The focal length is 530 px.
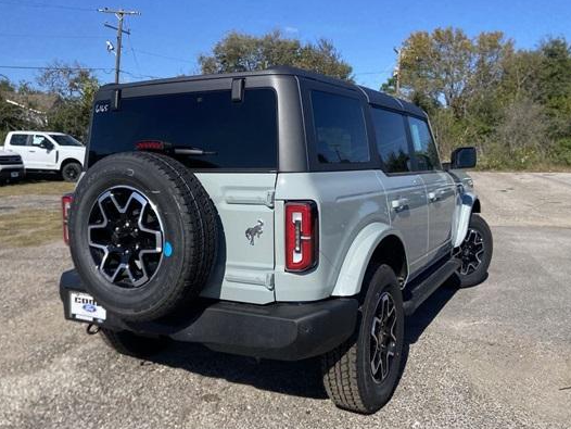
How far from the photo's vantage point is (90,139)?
138 inches

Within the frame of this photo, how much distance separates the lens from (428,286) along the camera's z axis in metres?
4.15

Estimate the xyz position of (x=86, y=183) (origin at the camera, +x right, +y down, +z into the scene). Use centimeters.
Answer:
(-105, -17, 278)

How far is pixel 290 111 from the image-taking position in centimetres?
278

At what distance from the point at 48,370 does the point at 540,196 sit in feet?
53.5

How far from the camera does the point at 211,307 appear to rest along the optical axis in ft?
9.03

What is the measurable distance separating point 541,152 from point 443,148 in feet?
17.9

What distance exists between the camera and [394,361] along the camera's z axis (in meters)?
3.40

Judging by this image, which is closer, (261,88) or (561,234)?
(261,88)

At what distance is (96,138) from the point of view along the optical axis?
3466 mm

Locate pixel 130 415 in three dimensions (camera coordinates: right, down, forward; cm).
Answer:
(-90, 117, 307)

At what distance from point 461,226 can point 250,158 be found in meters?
3.45

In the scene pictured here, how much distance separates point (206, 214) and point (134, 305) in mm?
587

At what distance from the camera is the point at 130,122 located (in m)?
3.31

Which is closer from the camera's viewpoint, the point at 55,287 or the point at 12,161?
the point at 55,287

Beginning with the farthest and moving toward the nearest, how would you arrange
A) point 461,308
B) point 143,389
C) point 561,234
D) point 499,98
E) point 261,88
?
point 499,98 > point 561,234 > point 461,308 > point 143,389 > point 261,88

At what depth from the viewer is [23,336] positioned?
167 inches

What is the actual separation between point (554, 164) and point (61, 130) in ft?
88.6

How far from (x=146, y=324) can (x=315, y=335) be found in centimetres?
92

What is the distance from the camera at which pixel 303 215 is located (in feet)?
8.48

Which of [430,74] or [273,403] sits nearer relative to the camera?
[273,403]

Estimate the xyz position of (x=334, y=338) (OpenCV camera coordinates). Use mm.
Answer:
(247, 621, 2672)

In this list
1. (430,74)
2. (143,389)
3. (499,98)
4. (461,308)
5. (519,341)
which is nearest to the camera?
(143,389)
